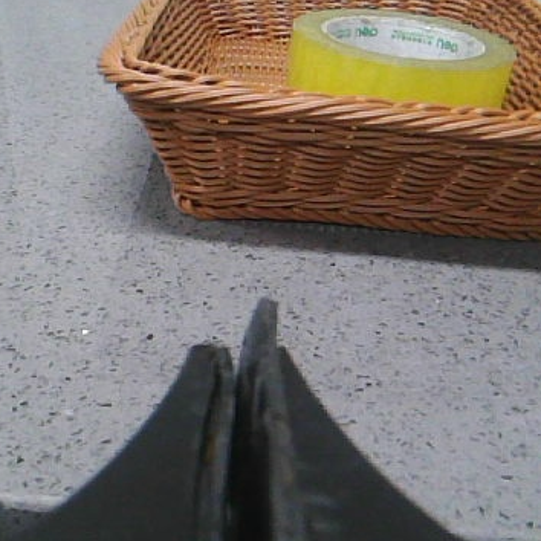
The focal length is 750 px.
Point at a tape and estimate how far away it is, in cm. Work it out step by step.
Location: (466, 63)
Endpoints: (291, 45), (511, 67)
Span in the image = sqrt((511 - 291)^2 + (67 - 45)^2) = 221 px
Physical span ≈ 10.5 cm
Distance = focal length * physical span / span in the image = 750 * 10.5 / 221 = 35.6 cm
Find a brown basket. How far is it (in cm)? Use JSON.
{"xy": [249, 147], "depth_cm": 28.6}
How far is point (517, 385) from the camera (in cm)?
24.1
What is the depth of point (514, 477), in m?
0.206
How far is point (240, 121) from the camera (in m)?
0.274
